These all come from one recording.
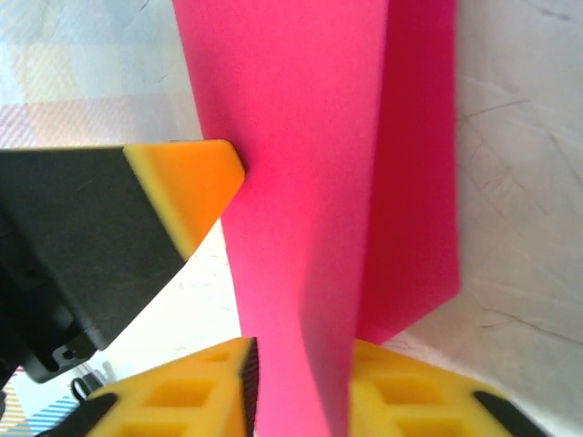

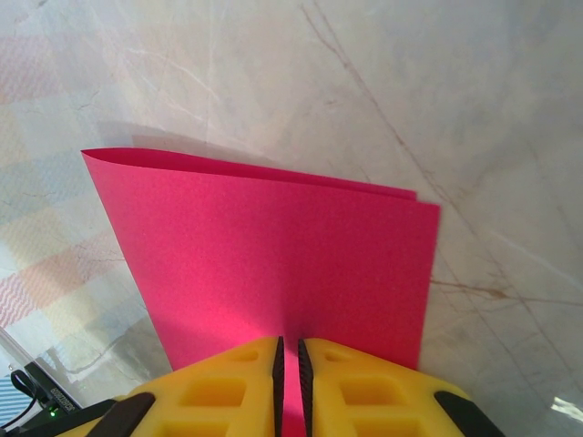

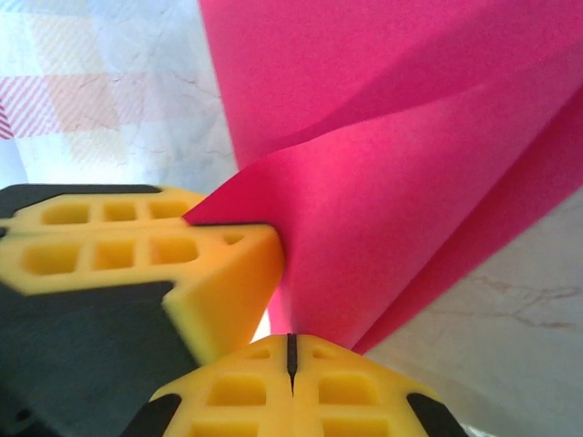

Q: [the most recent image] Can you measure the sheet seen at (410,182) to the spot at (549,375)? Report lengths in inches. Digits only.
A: 1.6
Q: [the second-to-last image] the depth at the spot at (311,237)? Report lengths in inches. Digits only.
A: 2.8
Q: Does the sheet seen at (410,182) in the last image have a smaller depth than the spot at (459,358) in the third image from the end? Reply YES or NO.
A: YES
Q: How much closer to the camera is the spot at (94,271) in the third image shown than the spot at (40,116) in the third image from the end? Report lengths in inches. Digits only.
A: 8.1
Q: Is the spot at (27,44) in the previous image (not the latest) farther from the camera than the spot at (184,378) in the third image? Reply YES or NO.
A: YES
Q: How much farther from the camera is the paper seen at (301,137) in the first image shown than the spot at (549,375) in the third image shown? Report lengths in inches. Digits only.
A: 1.6
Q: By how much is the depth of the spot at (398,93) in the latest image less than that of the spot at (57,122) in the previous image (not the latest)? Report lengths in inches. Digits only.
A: 2.2
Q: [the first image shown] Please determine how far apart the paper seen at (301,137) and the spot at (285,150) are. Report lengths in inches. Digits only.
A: 0.3
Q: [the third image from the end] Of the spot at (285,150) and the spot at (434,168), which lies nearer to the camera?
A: spot at (434,168)
